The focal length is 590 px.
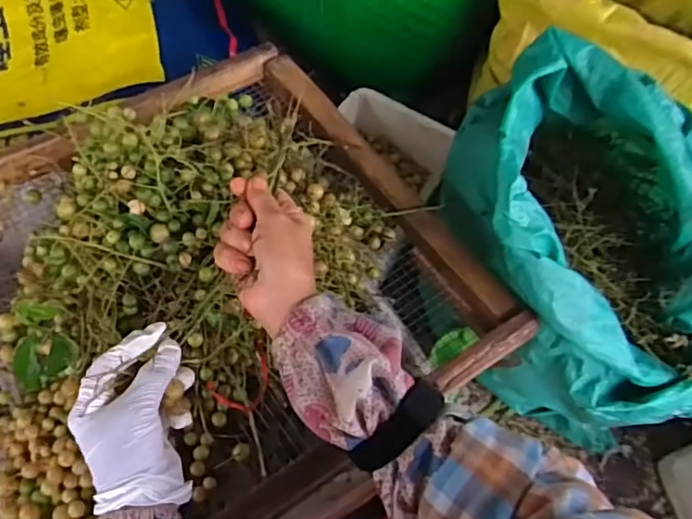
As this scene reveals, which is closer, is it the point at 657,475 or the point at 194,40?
the point at 657,475

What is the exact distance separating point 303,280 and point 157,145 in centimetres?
20.5

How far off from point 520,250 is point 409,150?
511mm

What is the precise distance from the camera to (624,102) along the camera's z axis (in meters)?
0.625

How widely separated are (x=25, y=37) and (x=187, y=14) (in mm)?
249

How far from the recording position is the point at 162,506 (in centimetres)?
36.3

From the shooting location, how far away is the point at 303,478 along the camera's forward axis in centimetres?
48.4

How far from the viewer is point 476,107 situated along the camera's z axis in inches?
26.93

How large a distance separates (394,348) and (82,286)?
28.6 centimetres

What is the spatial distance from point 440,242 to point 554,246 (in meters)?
0.117

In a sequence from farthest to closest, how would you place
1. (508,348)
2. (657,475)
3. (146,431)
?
(657,475) → (508,348) → (146,431)

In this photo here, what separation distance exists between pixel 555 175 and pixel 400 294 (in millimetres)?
256

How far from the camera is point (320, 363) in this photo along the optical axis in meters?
0.387

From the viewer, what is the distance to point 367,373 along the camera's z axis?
0.361 m

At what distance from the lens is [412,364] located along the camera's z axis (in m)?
0.594

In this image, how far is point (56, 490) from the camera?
466 mm

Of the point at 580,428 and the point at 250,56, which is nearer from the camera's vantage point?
the point at 250,56

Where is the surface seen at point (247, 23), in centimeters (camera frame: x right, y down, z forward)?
(-19.5, -46.2, 116.7)

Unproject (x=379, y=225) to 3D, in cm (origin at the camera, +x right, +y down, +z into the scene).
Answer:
(3.4, -3.5, 62.8)

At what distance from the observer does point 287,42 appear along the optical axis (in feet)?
3.699

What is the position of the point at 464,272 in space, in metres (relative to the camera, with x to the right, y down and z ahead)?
(0.119, 0.014, 0.615)

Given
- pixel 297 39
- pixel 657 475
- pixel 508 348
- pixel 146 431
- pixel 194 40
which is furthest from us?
pixel 297 39

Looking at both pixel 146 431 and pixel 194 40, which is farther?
pixel 194 40
